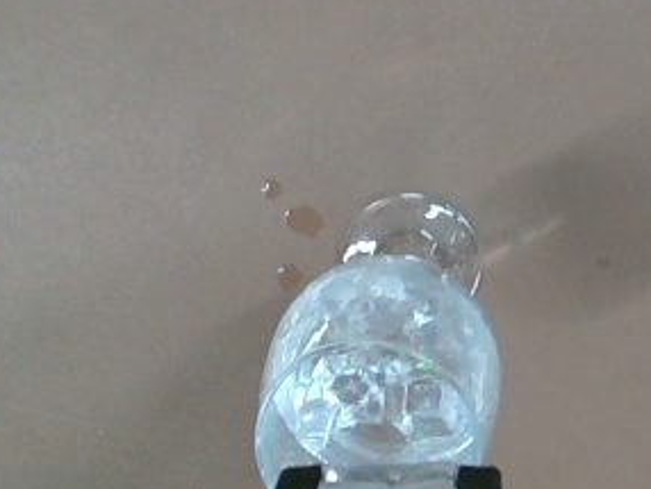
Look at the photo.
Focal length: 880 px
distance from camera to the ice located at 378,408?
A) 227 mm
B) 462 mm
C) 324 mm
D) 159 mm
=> A
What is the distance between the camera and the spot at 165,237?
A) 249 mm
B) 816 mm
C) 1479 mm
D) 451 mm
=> D
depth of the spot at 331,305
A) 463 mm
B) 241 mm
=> B
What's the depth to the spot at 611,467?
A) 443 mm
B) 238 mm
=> A
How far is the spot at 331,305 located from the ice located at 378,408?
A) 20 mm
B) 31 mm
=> B
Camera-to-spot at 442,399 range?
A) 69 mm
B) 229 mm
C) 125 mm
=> B
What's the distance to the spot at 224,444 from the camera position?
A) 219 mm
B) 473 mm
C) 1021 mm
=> B
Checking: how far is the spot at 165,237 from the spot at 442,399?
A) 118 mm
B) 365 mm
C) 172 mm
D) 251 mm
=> D
